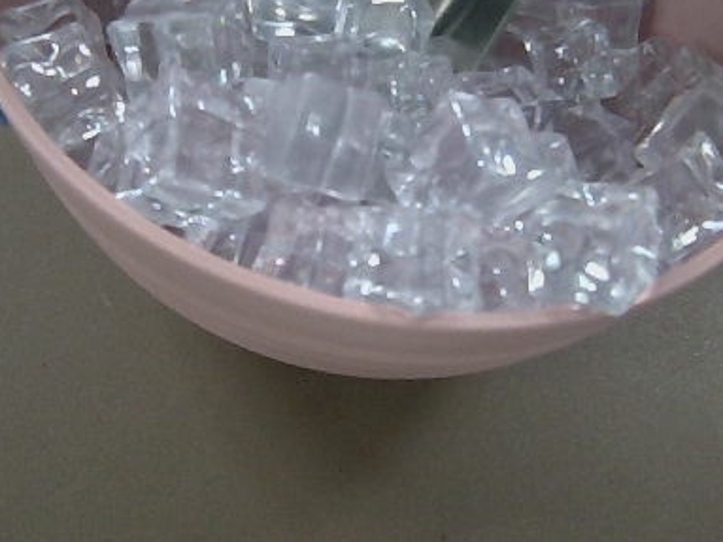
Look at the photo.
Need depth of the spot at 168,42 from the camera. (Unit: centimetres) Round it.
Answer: Approx. 21 cm
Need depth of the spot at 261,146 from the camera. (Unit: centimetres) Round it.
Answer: Approx. 21 cm
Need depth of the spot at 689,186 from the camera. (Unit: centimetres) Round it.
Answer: Approx. 23 cm
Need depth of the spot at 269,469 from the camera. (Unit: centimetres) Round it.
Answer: Approx. 25 cm
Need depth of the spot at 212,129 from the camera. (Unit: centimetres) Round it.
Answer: Approx. 21 cm
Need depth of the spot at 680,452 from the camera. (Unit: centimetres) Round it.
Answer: Approx. 28 cm
